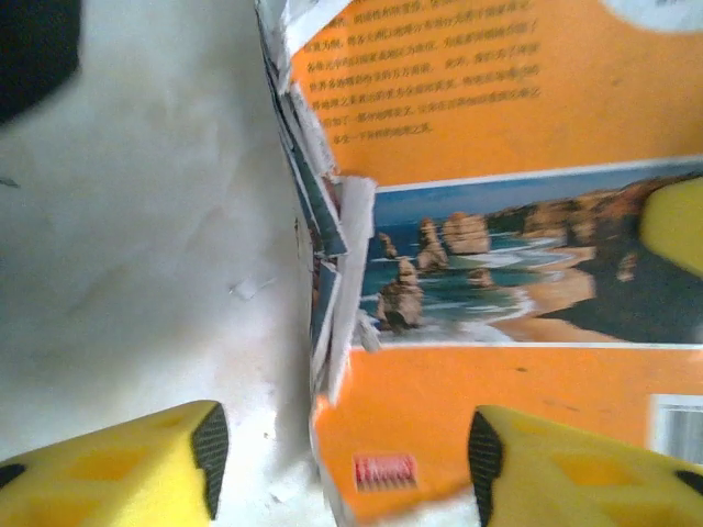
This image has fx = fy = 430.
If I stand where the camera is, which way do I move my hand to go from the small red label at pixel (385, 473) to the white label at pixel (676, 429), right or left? right
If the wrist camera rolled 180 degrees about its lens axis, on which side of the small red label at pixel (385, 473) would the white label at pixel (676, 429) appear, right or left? left
